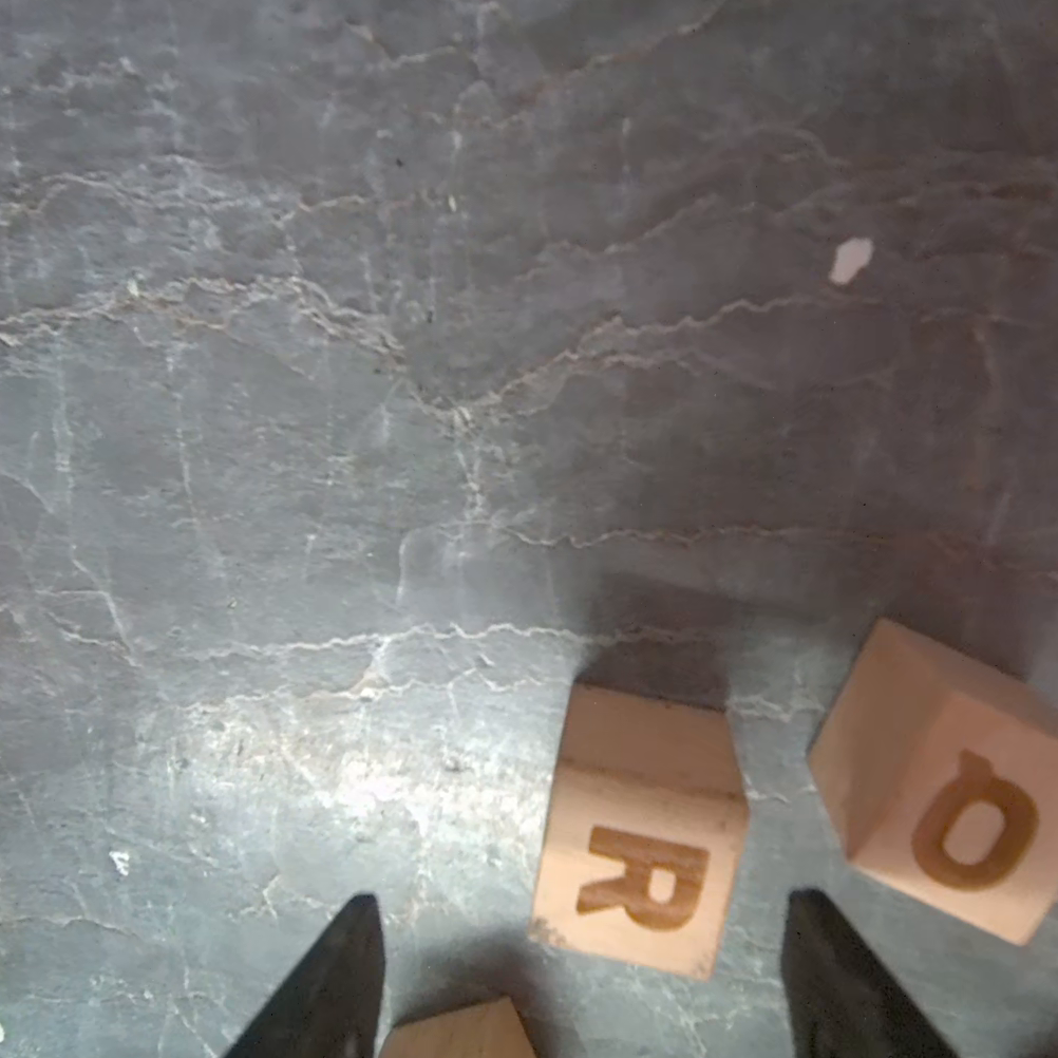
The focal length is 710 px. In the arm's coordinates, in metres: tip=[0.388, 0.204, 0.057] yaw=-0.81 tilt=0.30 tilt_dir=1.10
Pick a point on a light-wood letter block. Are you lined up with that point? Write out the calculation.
Light-wood letter block: pixel (648, 818)
Where the gripper would land: (592, 868)
Gap right in the picture: about 0.009 m
Gap up in the picture: about 0.008 m
Picture right, in the arm's axes = (cos(yaw), sin(yaw)) = (cos(-0.81), sin(-0.81)) = (0.689, -0.724)
Picture up, in the arm's axes = (-sin(yaw), cos(yaw)) = (0.724, 0.689)
Move = gap right * picture right + gap up * picture up = 0.009 * (0.689, -0.724) + 0.008 * (0.724, 0.689) = (0.012, -0.001) m
New position = tip + move = (0.388, 0.204) + (0.012, -0.001) = (0.400, 0.203) m
Length of the move = sqrt(0.012^2 + (-0.001)^2) = 0.012 m
Lined up (within 0.02 m)? 0.012 < 0.02, so yes
